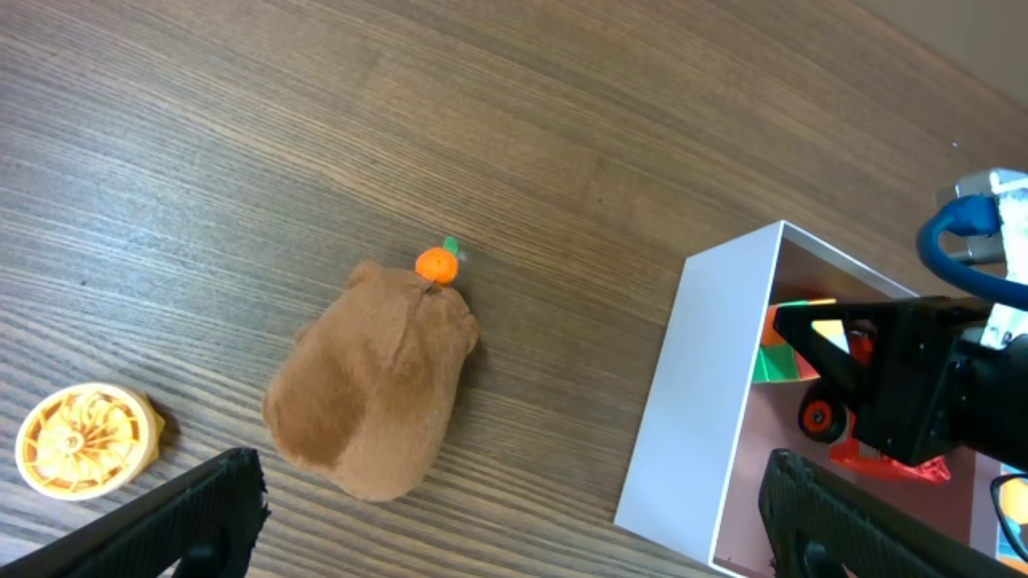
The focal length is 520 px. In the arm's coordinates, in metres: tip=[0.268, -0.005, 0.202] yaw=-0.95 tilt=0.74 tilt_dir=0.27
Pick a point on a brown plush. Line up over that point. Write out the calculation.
Brown plush: pixel (358, 400)
Going straight down, the gripper lands at: (414, 435)
Error right in the picture ~ -0.025 m
Error up in the picture ~ 0.015 m
Picture right, in the arm's axes = (cos(yaw), sin(yaw)) = (cos(-0.95), sin(-0.95)) = (0.582, -0.813)
Picture up, in the arm's axes = (-sin(yaw), cos(yaw)) = (0.813, 0.582)
Move = error right * picture right + error up * picture up = -0.025 * (0.582, -0.813) + 0.015 * (0.813, 0.582) = (-0.002, 0.029) m
New position = tip + move = (0.268, -0.005) + (-0.002, 0.029) = (0.266, 0.024) m
Distance to move = sqrt((-0.002)**2 + 0.029**2) = 0.029 m
Lined up already (within 0.02 m)? 0.029 >= 0.02, so no
